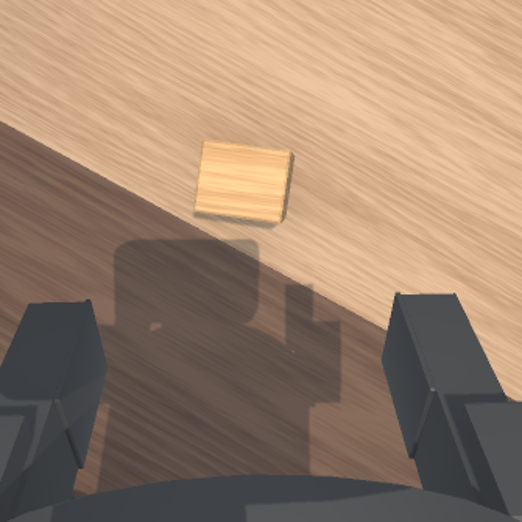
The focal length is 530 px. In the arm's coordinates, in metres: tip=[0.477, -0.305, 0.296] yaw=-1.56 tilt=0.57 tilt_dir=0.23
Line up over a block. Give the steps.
Block: pixel (243, 181)
Going straight down, the gripper lands at: (291, 234)
Gap right in the image: about -0.022 m
Gap up in the image: about 0.033 m
Image right, in the arm's axes = (cos(yaw), sin(yaw)) = (cos(-1.56), sin(-1.56)) = (0.011, -1.000)
Image up, in the arm's axes = (-sin(yaw), cos(yaw)) = (1.000, 0.011)
Move = gap right * image right + gap up * image up = -0.022 * (0.011, -1.000) + 0.033 * (1.000, 0.011) = (0.033, 0.022) m
Target = tip + move = (0.477, -0.305) + (0.033, 0.022) = (0.510, -0.283) m
Length of the move = sqrt(0.033^2 + 0.022^2) = 0.040 m
Already lined up (within 0.02 m)? 0.040 >= 0.02, so no
